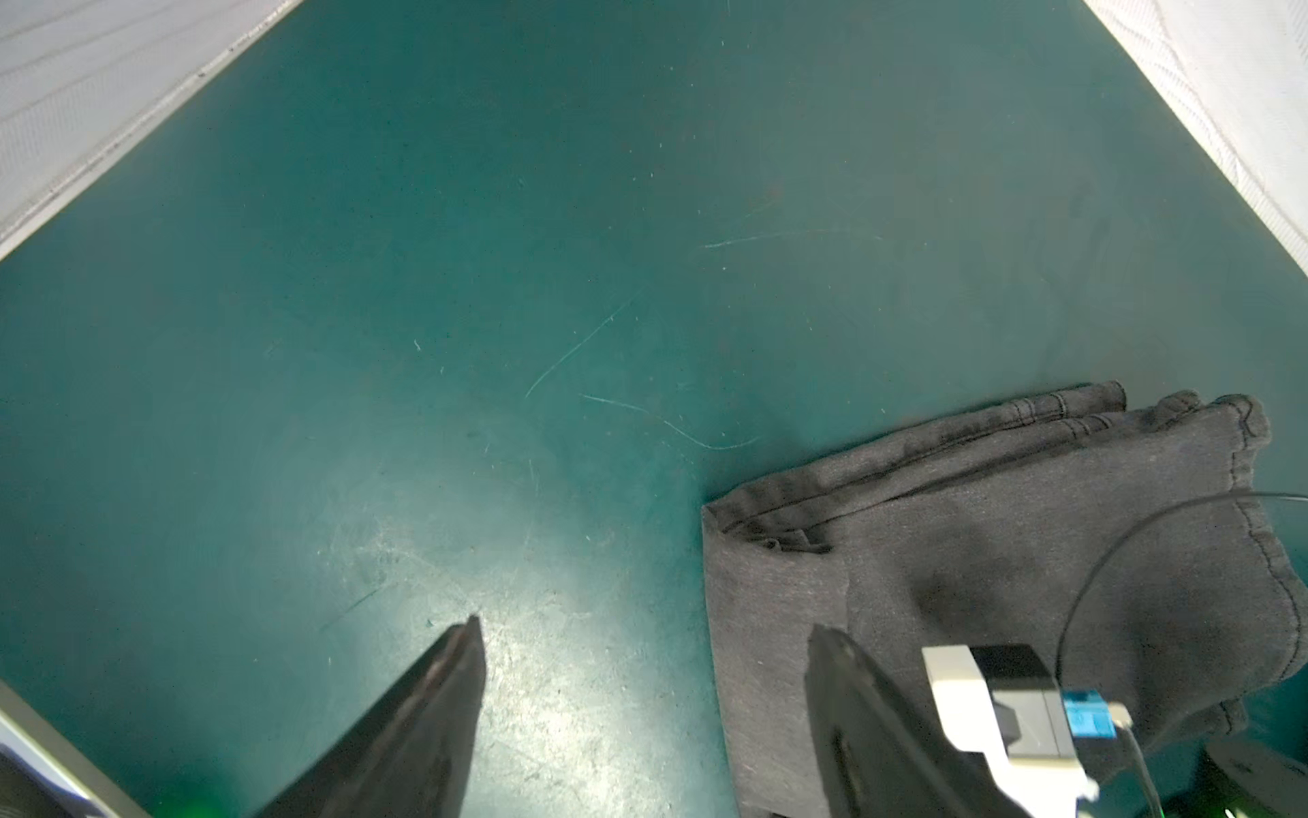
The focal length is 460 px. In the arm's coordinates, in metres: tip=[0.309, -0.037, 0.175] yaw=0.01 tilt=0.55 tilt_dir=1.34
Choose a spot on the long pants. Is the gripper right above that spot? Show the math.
Long pants: at (990, 565)
Spot straight below the gripper: (608, 517)
Error right in the picture ~ 0.236 m
Error up in the picture ~ -0.033 m
Picture right, in the arm's axes = (cos(yaw), sin(yaw)) = (cos(0.01), sin(0.01)) = (1.000, 0.010)
Picture up, in the arm's axes = (-sin(yaw), cos(yaw)) = (-0.010, 1.000)
Move = error right * picture right + error up * picture up = 0.236 * (1.000, 0.010) + (-0.033) * (-0.010, 1.000) = (0.236, -0.031) m
Target = tip + move = (0.309, -0.037) + (0.236, -0.031) = (0.545, -0.068) m
Distance to move = sqrt(0.236**2 + (-0.031)**2) = 0.238 m
Lined up (within 0.02 m)? 0.238 >= 0.02, so no
